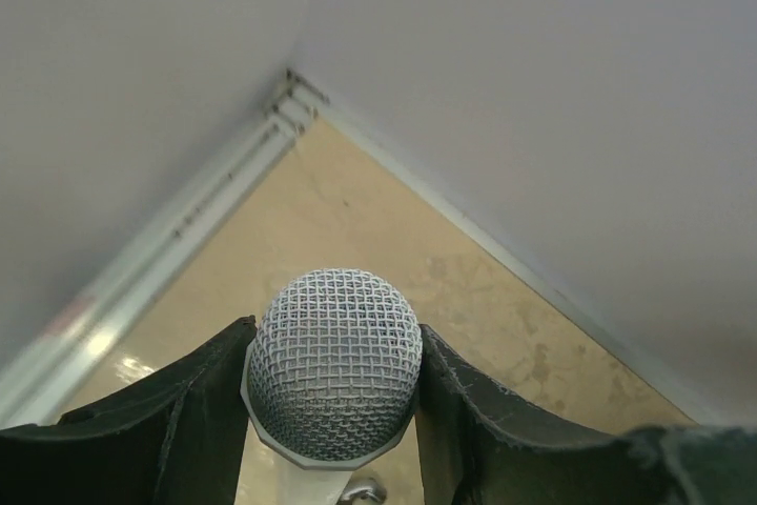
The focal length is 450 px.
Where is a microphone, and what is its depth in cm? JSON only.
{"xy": [334, 349], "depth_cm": 11.2}
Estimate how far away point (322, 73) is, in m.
0.518
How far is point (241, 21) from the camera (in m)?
0.346
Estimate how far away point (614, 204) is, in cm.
43.9
